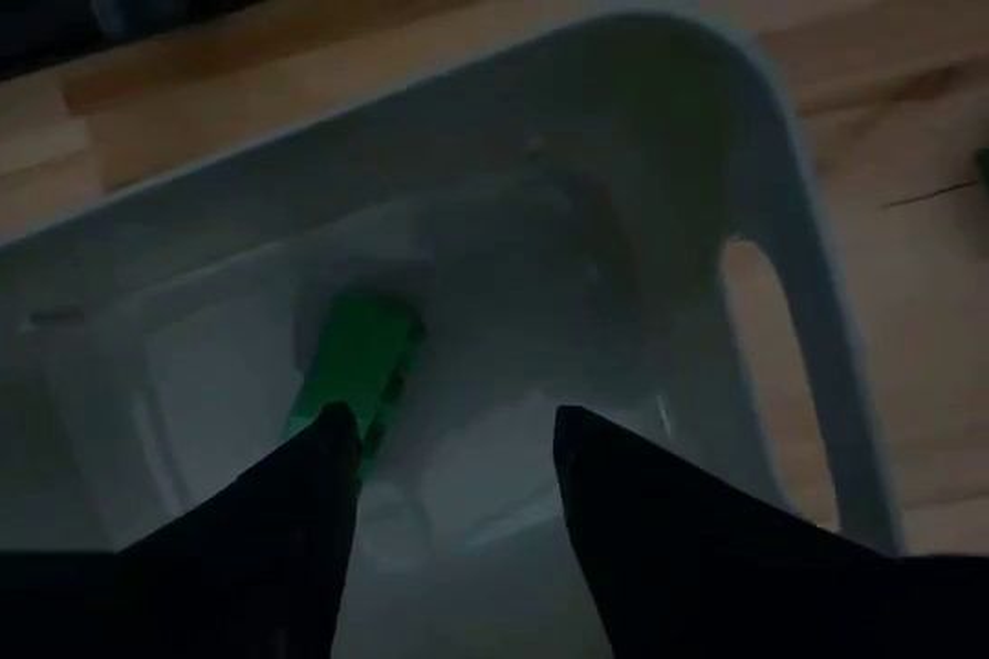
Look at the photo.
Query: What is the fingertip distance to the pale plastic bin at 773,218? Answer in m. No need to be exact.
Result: 0.06 m
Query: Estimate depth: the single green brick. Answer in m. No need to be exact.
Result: 0.14 m
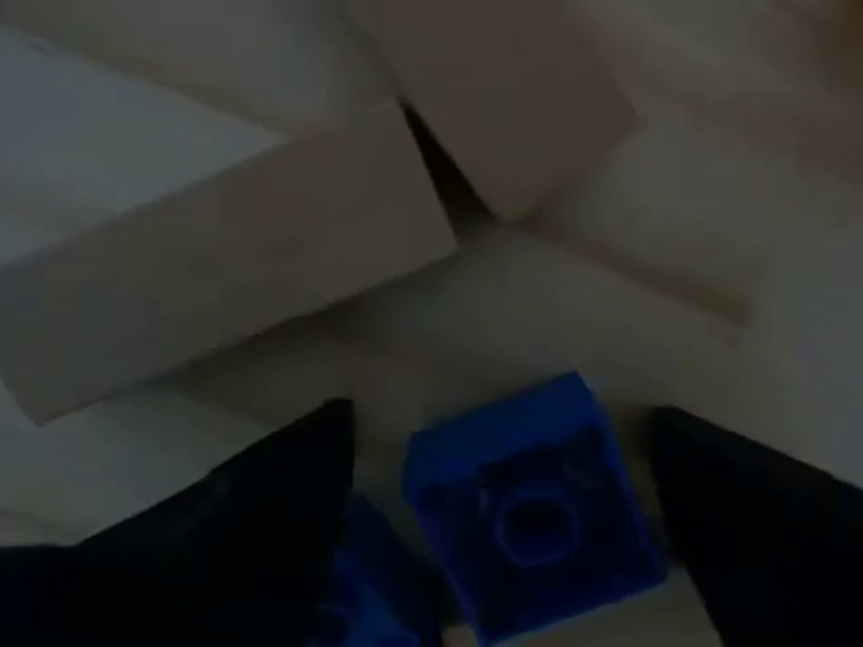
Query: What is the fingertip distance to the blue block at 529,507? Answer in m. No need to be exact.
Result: 0.02 m
